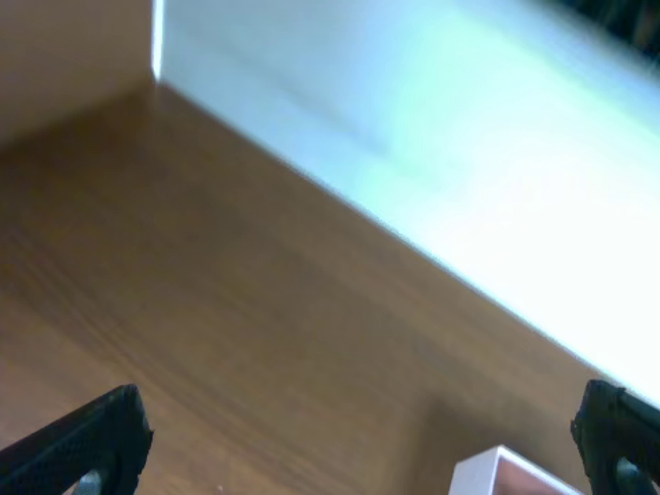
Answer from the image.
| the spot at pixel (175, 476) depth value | 454 millimeters |
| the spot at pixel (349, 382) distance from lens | 574 millimeters |
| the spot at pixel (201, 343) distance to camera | 547 millimeters |
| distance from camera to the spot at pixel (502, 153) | 599 millimeters |
